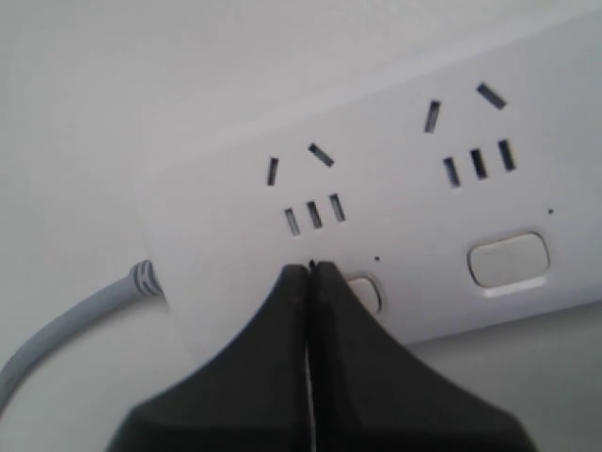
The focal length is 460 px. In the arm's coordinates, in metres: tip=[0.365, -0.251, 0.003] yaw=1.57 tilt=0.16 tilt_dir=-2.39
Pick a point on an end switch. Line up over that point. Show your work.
End switch: pixel (367, 293)
Spot straight below the gripper: (316, 274)
Offset right in the image ≈ 0.016 m
Offset up in the image ≈ 0.006 m (as if seen from straight overhead; perspective puts the point's pixel below the landing spot)
Image right, in the arm's axes = (cos(yaw), sin(yaw)) = (cos(1.57), sin(1.57)) = (0.001, 1.000)
Image up, in the arm's axes = (-sin(yaw), cos(yaw)) = (-1.000, 0.001)
Move = offset right × image right + offset up × image up = 0.016 × (0.001, 1.000) + 0.006 × (-1.000, 0.001) = (-0.006, 0.016) m
Goal = tip + move = (0.365, -0.251) + (-0.006, 0.016) = (0.359, -0.235) m
Length of the move = √((-0.006)² + 0.016²) = 0.017 m
Lined up to begin with (within 0.02 m)? 0.017 < 0.02, so yes
